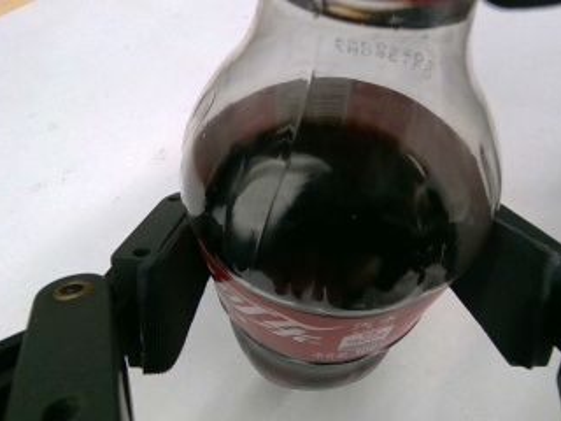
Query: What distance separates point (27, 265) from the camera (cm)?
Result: 21.2
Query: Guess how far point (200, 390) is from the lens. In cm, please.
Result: 18.1
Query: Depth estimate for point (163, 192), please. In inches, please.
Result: 9.4
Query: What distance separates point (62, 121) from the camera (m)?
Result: 0.266
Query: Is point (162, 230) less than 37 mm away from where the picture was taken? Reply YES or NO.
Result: NO.
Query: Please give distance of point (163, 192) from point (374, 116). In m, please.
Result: 0.193
